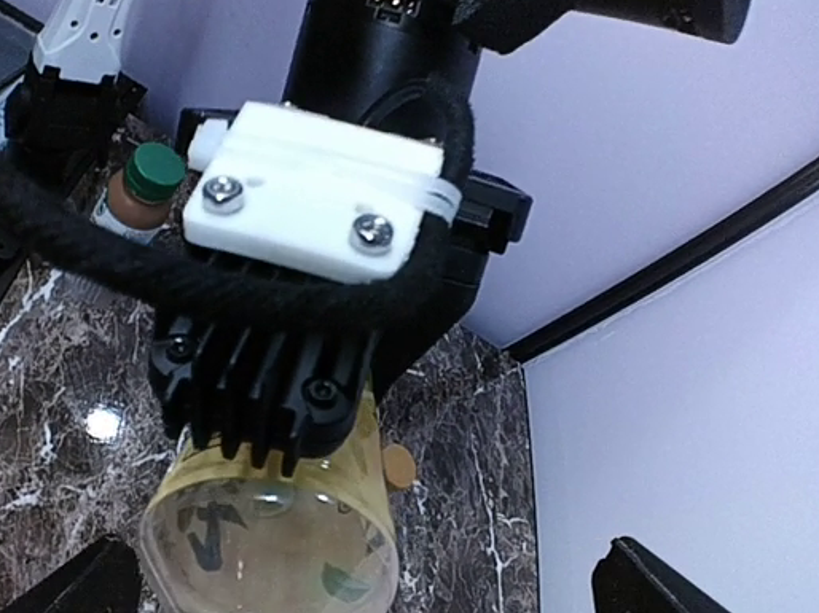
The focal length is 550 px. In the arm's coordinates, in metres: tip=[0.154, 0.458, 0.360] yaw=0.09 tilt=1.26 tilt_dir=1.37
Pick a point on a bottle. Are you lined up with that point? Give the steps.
Bottle: at (274, 569)
Spot straight below the gripper: (349, 580)
Offset right in the picture ≈ -0.014 m
Offset up in the picture ≈ 0.001 m
Picture right, in the arm's axes = (cos(yaw), sin(yaw)) = (cos(0.09), sin(0.09)) = (0.996, 0.090)
Picture up, in the arm's axes = (-sin(yaw), cos(yaw)) = (-0.090, 0.996)
Move = offset right × picture right + offset up × picture up = -0.014 × (0.996, 0.090) + 0.001 × (-0.090, 0.996) = (-0.014, 0.000) m
Target = tip + move = (0.154, 0.458) + (-0.014, 0.000) = (0.140, 0.458) m
Length of the move = √((-0.014)² + 0.000²) = 0.014 m
Lined up (within 0.02 m)? 0.014 < 0.02, so yes
